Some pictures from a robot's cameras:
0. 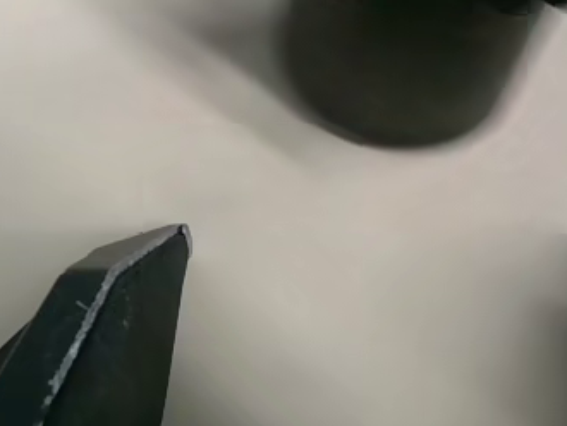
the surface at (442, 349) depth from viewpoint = 103 millimeters.
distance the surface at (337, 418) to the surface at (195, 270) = 33 millimeters.
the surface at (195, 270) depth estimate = 111 millimeters.
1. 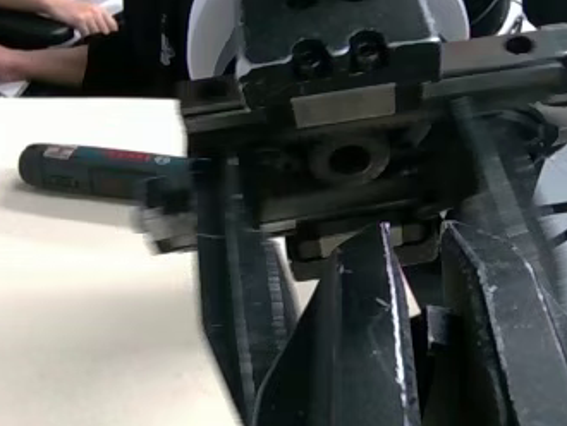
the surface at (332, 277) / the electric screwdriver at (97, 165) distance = 471 millimeters.
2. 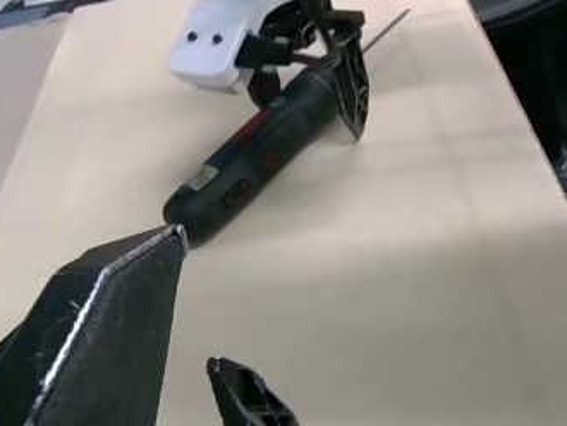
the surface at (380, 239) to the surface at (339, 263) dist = 28 millimeters.
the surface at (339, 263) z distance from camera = 389 millimeters.
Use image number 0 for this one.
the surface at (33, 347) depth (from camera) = 67 millimeters.
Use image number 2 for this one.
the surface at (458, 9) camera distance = 535 millimeters.
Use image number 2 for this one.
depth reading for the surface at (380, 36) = 537 millimeters.
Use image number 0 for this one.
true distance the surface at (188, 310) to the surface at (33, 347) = 40 millimeters.
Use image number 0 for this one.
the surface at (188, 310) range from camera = 107 millimeters.
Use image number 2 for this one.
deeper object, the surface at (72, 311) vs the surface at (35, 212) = The surface at (35, 212).
